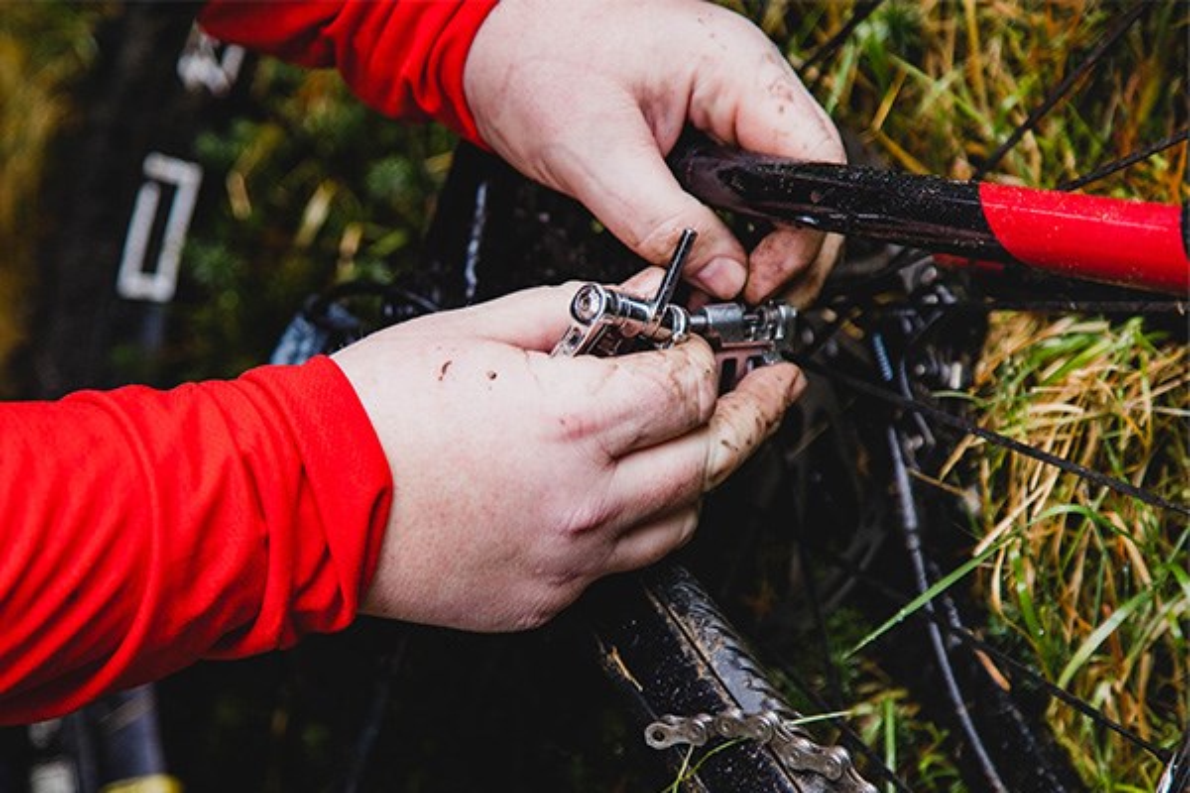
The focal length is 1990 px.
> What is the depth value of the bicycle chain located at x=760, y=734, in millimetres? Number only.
676
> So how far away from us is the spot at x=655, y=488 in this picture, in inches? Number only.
28.5
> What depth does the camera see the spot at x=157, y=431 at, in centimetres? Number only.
68.8
